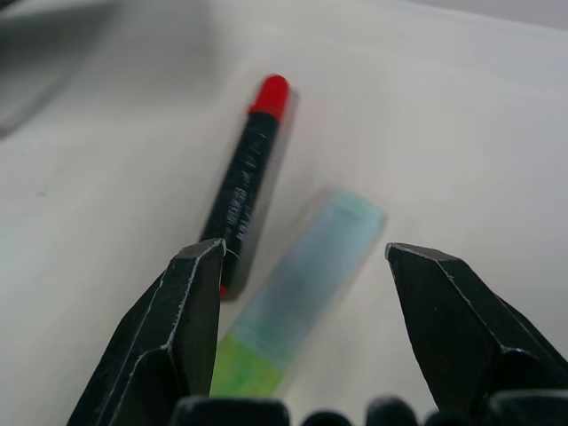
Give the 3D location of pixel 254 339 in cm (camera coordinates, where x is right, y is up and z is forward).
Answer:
(-1.0, -5.1, 14.0)

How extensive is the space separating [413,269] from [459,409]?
3.2 centimetres

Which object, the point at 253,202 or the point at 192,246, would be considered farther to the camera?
the point at 253,202

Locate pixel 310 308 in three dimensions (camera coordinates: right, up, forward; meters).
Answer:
(0.013, -0.040, 0.148)

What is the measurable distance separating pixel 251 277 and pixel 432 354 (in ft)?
0.306

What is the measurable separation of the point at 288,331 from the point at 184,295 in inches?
3.37

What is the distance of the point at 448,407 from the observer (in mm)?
71

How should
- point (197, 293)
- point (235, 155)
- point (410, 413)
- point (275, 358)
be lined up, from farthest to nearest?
point (235, 155), point (275, 358), point (197, 293), point (410, 413)

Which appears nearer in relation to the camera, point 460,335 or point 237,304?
point 460,335

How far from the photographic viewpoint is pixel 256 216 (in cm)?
17.4

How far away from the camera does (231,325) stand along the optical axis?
0.478 feet

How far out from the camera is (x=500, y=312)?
0.064 m

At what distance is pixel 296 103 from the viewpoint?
8.36 inches

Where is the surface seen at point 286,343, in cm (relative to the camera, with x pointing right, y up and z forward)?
(0.3, -5.3, 14.1)

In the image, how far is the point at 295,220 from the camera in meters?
0.172

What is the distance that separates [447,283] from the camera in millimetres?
72

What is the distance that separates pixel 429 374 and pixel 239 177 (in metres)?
0.118

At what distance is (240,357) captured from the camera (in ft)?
0.448

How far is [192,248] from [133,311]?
0.078ft

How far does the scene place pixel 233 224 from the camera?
158mm

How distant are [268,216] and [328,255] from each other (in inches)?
1.41

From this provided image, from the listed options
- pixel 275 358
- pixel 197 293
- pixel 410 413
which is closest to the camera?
pixel 410 413

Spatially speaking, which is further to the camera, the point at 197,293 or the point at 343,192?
the point at 343,192
